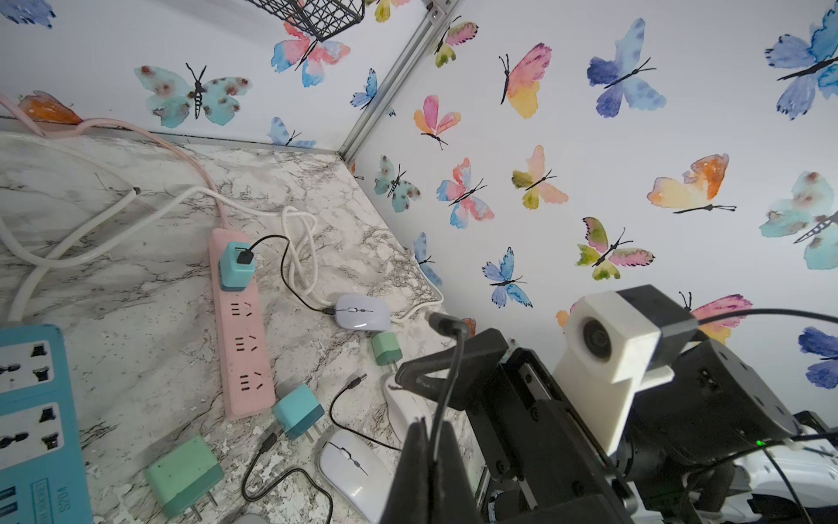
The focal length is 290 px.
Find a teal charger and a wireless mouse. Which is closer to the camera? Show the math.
Teal charger: pixel (236, 267), depth ≈ 33.4 cm
Wireless mouse: pixel (363, 313), depth ≈ 49.7 cm
Depths: 33.4 < 49.7
Answer: teal charger
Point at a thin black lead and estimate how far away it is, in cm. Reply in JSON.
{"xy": [281, 272], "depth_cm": 45.4}
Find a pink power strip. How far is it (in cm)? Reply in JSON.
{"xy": [241, 326], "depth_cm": 34.8}
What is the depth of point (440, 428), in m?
0.087
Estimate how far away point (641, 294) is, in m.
0.137
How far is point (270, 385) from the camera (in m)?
0.336
